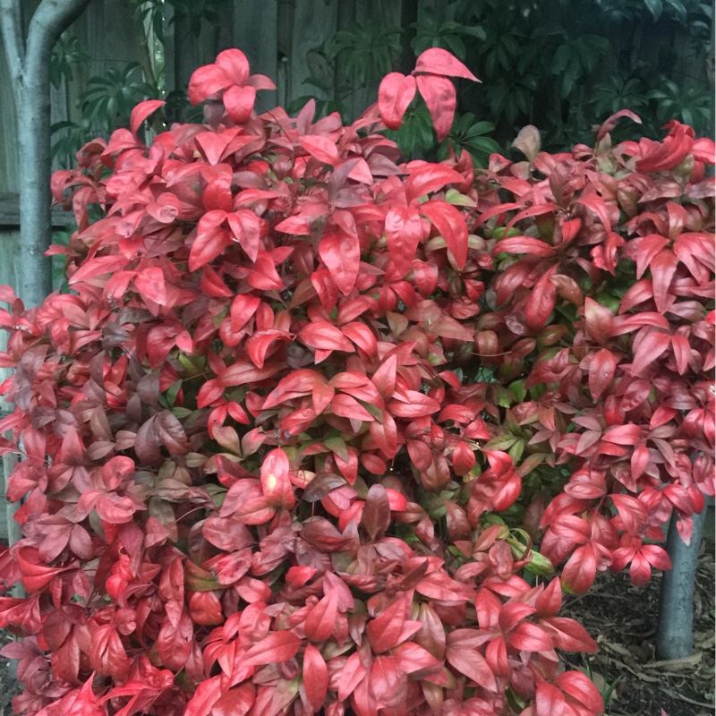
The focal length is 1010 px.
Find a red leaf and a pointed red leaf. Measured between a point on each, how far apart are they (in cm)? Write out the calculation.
Red leaf: pixel (403, 235), depth ≈ 74.6 cm
Pointed red leaf: pixel (442, 64), depth ≈ 76.6 cm
Difference across the image ≈ 13.6 cm
Depth difference = 76.6 - 74.6 = 2.0 cm
Total distance = √(difference across the image² + depth difference²) = √(13.6² + 2.0²) = 13.7 cm
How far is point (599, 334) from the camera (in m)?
0.809
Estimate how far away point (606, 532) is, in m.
0.795
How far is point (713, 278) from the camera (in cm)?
81.1
